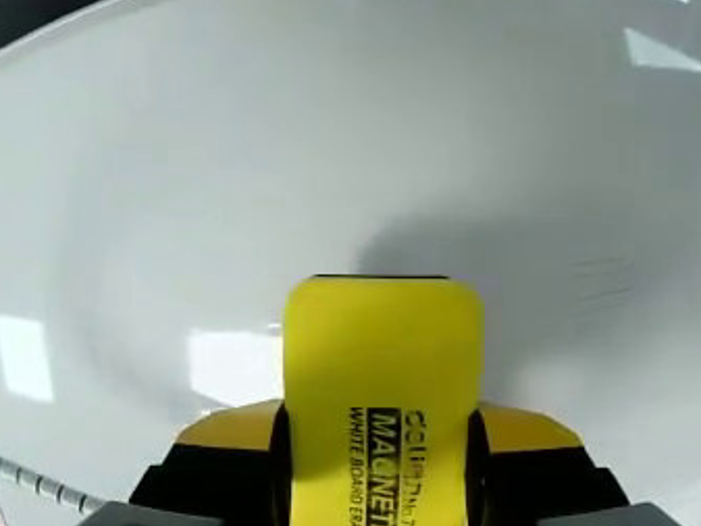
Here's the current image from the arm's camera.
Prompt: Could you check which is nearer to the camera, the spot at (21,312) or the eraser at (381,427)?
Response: The eraser at (381,427).

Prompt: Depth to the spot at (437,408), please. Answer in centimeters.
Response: 9.3 centimeters.

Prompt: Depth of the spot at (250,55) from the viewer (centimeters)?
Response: 16.1 centimeters.

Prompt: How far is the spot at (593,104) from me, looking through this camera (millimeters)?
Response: 140 millimeters.

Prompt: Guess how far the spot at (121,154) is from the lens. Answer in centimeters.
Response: 17.2 centimeters.

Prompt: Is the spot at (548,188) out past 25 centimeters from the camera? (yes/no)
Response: No.

